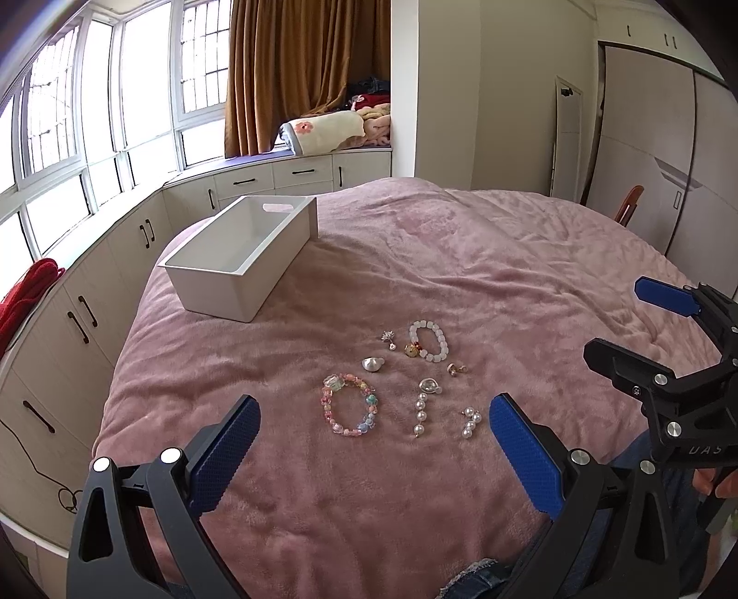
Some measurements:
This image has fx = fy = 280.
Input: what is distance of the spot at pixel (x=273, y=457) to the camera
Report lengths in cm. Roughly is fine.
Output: 26 cm.
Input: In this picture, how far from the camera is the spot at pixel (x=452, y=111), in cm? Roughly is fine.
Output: 116 cm.
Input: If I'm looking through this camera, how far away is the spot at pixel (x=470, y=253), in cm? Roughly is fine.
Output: 51 cm.
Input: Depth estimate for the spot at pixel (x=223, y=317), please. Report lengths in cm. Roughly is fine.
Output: 42 cm.
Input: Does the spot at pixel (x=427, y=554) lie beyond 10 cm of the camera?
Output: Yes.
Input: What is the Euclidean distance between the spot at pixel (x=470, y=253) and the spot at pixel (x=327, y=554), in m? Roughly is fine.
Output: 0.52 m.
